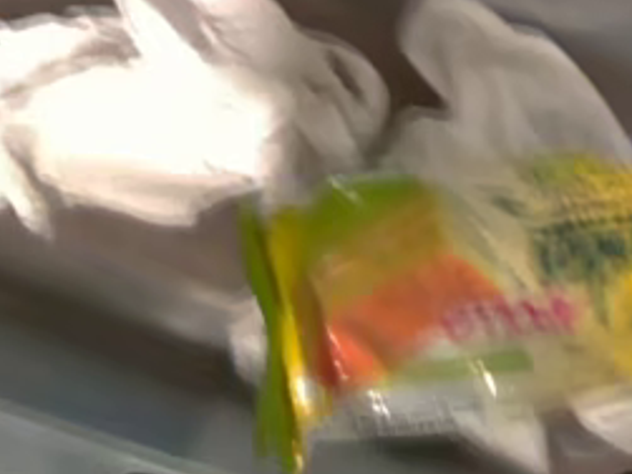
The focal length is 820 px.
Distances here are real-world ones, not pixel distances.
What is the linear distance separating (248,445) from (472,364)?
82mm

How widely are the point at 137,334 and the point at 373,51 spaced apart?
10.1 cm

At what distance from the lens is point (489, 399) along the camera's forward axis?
17.7 centimetres

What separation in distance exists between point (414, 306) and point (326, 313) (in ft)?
0.067

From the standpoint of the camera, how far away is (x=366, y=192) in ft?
0.573

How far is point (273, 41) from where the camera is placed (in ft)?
0.586

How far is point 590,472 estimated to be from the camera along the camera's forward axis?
0.236m

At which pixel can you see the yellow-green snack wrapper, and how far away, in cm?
(512,298), 18.1 cm

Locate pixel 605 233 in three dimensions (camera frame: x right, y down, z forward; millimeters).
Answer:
(67, -1, 183)

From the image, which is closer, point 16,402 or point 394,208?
point 394,208

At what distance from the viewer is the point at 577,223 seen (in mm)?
183

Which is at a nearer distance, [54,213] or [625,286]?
[625,286]

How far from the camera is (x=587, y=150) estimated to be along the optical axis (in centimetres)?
18.9

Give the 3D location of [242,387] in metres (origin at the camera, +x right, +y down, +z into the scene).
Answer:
(-0.020, 0.042, 0.231)

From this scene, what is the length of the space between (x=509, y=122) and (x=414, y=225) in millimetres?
35

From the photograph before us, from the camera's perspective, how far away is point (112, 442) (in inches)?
9.20

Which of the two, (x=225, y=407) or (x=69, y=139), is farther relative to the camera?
(x=225, y=407)

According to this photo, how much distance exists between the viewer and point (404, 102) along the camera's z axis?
22.1cm
